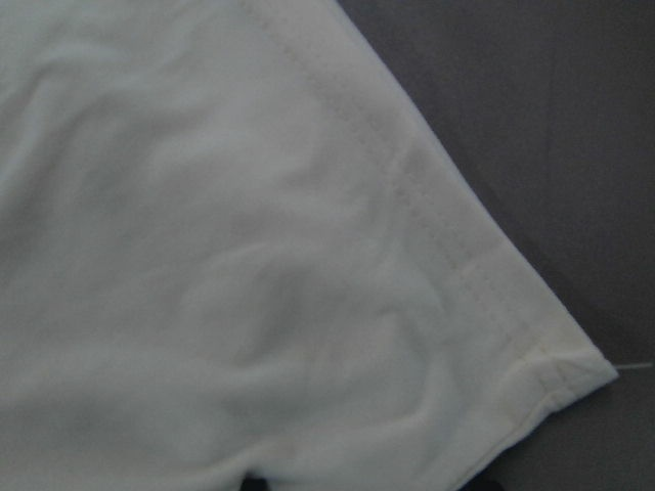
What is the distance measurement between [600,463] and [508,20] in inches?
5.42

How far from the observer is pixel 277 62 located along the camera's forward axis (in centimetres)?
14.6

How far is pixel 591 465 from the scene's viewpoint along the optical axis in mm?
142

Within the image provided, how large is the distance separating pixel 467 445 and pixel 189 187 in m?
0.11

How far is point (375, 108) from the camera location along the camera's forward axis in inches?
5.64

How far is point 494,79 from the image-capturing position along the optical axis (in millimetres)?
146

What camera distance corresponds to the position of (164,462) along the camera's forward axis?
0.14 meters

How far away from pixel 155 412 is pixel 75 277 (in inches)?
1.86

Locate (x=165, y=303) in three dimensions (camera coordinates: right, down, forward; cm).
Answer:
(-4.9, 1.8, 14.2)

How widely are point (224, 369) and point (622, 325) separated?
120 millimetres

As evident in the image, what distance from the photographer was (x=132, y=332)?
142 mm

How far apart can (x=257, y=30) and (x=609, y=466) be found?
0.561 feet

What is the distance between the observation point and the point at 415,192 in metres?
0.14

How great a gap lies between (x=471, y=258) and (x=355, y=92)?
0.06 metres

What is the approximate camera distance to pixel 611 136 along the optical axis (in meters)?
0.14

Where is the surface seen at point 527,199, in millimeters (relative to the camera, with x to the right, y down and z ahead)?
(61, -13, 144)

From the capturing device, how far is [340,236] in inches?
5.61

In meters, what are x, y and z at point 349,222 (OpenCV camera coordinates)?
(0.006, -0.007, 0.143)
